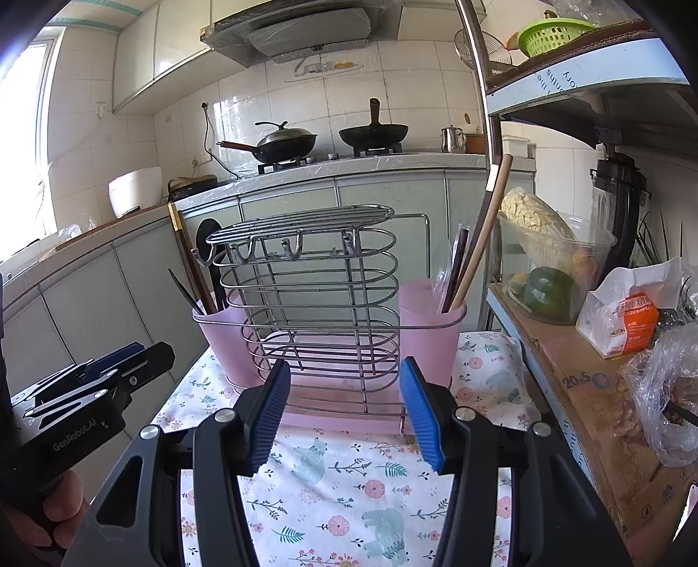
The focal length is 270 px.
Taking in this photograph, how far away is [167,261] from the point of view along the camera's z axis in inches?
39.25

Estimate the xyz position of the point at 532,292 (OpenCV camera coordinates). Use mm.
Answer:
(306, 10, 373)

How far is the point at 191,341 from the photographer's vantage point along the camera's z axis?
1.123 metres

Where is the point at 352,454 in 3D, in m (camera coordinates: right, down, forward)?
(0.004, 0.186, 0.250)

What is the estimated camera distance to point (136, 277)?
805 millimetres

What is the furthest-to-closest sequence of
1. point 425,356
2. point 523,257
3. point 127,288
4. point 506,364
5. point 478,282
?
point 478,282 > point 127,288 > point 523,257 > point 506,364 > point 425,356

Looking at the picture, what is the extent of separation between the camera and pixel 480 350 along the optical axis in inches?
13.83

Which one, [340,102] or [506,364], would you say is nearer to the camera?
[506,364]

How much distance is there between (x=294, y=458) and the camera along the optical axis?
0.819ft

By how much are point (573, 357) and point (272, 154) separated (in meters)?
1.271

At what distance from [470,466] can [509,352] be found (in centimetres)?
35.2

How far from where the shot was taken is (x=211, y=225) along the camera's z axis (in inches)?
10.18

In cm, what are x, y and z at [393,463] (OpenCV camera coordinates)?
(4.7, 18.7, 23.4)

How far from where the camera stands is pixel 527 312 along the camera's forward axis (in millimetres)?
381

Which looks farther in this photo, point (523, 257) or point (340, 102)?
point (340, 102)

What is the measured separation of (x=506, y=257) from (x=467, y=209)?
0.521 m

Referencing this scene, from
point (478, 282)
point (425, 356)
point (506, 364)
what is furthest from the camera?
point (478, 282)

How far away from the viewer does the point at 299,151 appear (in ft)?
3.739

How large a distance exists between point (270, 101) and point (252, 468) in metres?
1.701

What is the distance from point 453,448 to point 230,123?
179.6 cm

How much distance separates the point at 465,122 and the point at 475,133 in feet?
0.662

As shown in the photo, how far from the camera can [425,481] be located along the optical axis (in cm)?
20.7

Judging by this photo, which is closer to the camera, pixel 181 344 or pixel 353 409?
pixel 353 409
